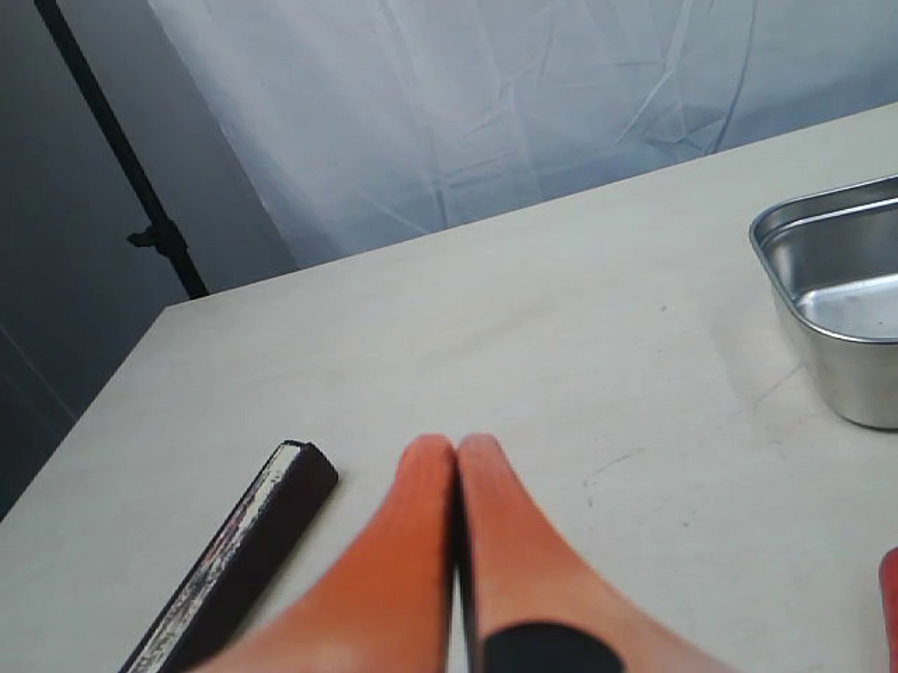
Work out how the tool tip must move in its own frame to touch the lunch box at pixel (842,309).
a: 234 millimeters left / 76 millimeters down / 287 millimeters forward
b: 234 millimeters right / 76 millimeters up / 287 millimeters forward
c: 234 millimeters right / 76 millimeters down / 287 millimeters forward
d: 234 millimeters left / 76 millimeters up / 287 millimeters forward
c: 234 millimeters right / 76 millimeters down / 287 millimeters forward

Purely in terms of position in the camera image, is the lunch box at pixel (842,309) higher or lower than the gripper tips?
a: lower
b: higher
b: higher

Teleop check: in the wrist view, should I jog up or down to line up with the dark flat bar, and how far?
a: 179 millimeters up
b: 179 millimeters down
b: 179 millimeters down

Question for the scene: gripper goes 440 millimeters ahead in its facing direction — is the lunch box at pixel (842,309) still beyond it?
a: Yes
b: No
b: No

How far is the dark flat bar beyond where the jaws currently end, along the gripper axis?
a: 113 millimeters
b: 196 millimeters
b: 196 millimeters

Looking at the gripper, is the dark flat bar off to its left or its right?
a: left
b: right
a: left

